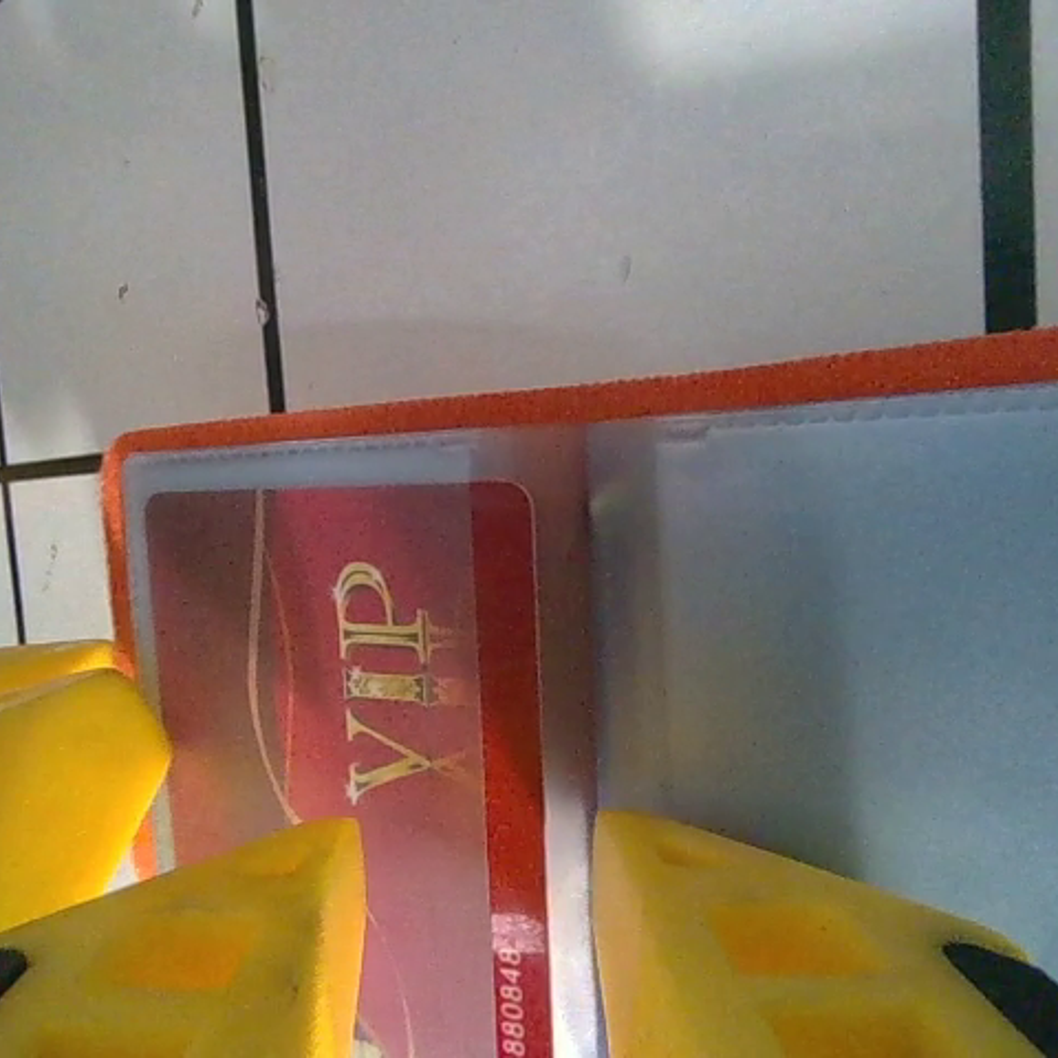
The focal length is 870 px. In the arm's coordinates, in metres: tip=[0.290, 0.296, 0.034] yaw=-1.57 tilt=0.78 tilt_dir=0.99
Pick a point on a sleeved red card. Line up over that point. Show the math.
Sleeved red card: pixel (347, 633)
Going straight down, the gripper lands at: (498, 846)
Offset right in the picture ≈ -0.018 m
Offset up in the picture ≈ 0.023 m
Picture right, in the arm's axes = (cos(yaw), sin(yaw)) = (cos(-1.57), sin(-1.57)) = (0.001, -1.000)
Picture up, in the arm's axes = (-sin(yaw), cos(yaw)) = (1.000, 0.001)
Move = offset right * picture right + offset up * picture up = -0.018 * (0.001, -1.000) + 0.023 * (1.000, 0.001) = (0.023, 0.018) m
Target = tip + move = (0.290, 0.296) + (0.023, 0.018) = (0.313, 0.314) m
Length of the move = sqrt(0.023^2 + 0.018^2) = 0.029 m
Lined up to begin with (within 0.02 m)? 0.029 >= 0.02, so no
